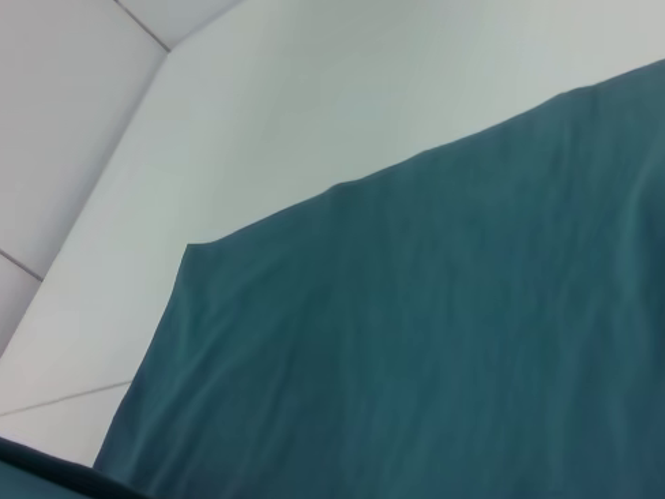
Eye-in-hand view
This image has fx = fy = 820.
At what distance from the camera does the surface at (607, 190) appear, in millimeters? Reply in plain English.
The surface at (607, 190) lies at roughly 415 mm from the camera.

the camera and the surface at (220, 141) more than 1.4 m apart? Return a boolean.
false

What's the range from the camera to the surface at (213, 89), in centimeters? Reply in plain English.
From the lens, the surface at (213, 89) is about 92.5 cm away.

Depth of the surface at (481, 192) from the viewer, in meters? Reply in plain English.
The range from the camera to the surface at (481, 192) is 0.483 m.

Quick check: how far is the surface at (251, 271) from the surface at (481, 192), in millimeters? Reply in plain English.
distance from the surface at (251, 271) to the surface at (481, 192) is roughly 201 mm

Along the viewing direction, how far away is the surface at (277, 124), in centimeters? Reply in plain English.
From the lens, the surface at (277, 124) is about 74.9 cm away.

